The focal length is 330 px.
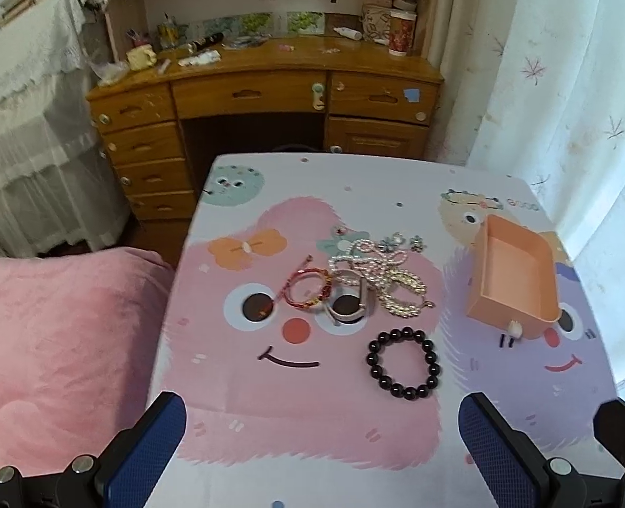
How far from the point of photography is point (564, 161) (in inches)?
18.20

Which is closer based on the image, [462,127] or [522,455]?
[522,455]

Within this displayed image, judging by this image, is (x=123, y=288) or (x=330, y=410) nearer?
(x=330, y=410)

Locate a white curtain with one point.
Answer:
[610,130]

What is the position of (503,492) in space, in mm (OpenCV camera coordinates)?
(55, 66, 62)

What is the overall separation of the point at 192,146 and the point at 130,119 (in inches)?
10.37

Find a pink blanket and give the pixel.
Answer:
(30, 341)

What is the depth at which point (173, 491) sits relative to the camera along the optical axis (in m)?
0.250

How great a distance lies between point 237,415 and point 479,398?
0.287 metres

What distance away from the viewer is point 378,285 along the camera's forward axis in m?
0.418

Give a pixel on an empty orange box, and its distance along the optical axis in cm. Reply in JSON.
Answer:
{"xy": [516, 267], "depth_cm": 44.9}

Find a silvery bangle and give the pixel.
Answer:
[349,307]

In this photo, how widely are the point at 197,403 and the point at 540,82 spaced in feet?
2.755

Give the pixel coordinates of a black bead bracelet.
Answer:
[376,363]

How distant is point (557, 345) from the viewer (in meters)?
0.361

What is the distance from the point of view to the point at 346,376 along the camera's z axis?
13.48 inches

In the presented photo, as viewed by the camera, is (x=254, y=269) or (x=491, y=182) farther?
(x=491, y=182)

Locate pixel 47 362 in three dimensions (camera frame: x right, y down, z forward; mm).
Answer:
(-524, 186, 453)

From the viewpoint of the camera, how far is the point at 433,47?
0.915 metres

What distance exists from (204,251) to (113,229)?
3.651 feet

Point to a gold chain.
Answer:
(403,296)

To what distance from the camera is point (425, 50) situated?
981 millimetres

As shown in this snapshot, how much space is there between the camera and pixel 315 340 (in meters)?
0.371
